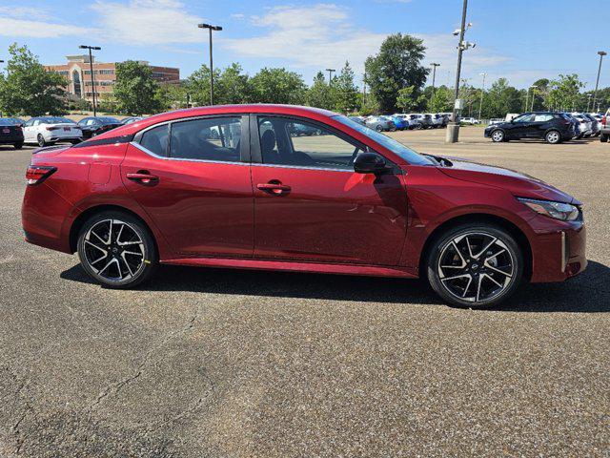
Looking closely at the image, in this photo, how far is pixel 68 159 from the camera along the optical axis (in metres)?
4.43

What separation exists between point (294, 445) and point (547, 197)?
2771 mm

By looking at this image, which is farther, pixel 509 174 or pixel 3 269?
pixel 3 269

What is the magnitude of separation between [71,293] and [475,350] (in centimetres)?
341

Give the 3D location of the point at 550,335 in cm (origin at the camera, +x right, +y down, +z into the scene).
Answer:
(176, 76, 350)

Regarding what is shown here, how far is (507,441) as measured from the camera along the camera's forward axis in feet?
7.79

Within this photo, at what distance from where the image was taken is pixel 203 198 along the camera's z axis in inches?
161

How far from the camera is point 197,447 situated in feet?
7.64

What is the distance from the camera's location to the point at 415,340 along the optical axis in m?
3.43

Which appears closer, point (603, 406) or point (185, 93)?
point (603, 406)

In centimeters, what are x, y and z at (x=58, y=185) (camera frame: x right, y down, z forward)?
(-222, -39, 440)

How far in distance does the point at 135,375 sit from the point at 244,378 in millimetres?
667

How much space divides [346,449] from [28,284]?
3628 mm

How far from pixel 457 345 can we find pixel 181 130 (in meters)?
2.85

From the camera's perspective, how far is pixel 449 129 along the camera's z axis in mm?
26203

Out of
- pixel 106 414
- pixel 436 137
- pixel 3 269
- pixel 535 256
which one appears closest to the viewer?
pixel 106 414

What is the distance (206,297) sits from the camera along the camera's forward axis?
429cm

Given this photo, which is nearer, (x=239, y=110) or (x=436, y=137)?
(x=239, y=110)

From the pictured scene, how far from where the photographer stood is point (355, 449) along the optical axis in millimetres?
2314

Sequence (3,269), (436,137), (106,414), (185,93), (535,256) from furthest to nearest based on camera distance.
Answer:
(185,93) → (436,137) → (3,269) → (535,256) → (106,414)

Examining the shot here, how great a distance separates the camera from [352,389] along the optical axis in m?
2.82

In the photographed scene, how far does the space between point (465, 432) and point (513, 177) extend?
2241mm

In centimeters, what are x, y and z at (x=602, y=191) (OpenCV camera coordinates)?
(619, -78, 1014)
